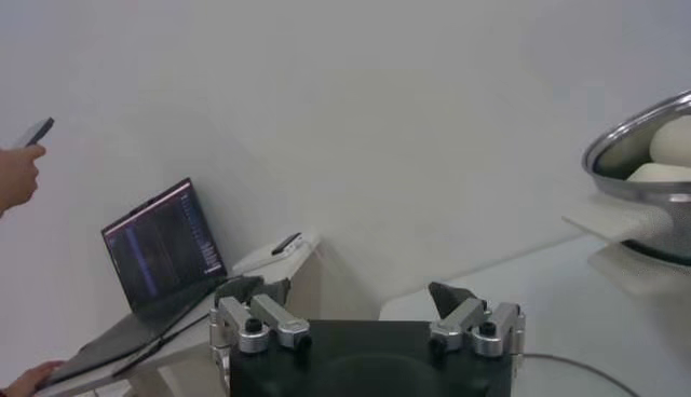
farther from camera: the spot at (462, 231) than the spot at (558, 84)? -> yep
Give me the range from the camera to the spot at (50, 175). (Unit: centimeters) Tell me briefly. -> 105.1 cm, roughly.
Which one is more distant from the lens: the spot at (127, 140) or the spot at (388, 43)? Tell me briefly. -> The spot at (127, 140) is the farther one.
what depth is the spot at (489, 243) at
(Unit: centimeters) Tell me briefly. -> Looks like 70.1 cm.
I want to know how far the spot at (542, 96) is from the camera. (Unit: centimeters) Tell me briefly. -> Around 61.6 cm.
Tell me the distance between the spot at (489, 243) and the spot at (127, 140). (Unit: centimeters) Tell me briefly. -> ~92.1 cm
